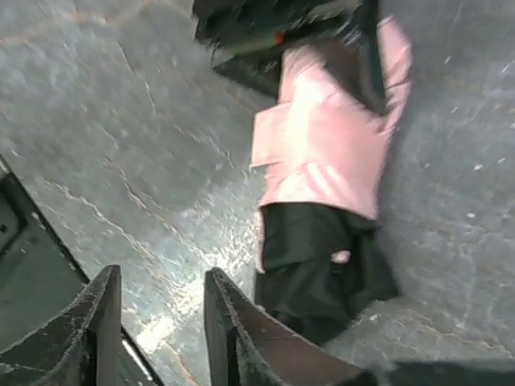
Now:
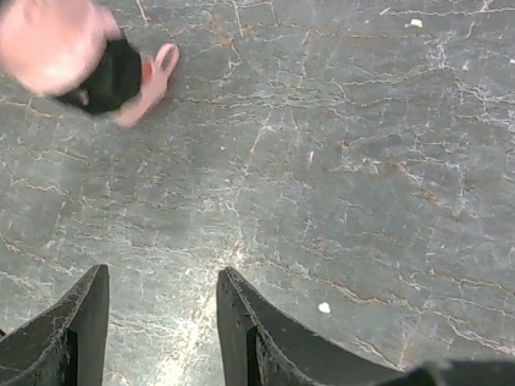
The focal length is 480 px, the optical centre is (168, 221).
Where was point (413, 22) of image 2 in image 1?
out of view
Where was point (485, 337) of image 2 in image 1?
out of view
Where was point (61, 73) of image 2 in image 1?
moved
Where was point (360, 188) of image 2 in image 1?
out of view
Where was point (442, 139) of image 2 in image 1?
out of view
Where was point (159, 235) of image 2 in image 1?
hidden
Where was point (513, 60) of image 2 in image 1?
out of view
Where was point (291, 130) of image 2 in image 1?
out of view
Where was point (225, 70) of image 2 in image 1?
out of view
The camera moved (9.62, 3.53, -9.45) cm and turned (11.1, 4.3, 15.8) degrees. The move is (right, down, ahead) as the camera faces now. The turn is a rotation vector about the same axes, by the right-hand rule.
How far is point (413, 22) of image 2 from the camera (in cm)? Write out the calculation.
Same point in image 1: out of view, so can't triangulate
Depth by eye ~ 32.4 cm
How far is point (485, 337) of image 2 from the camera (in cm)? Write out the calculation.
Same point in image 1: out of view, so can't triangulate
Depth by eye ~ 27.2 cm
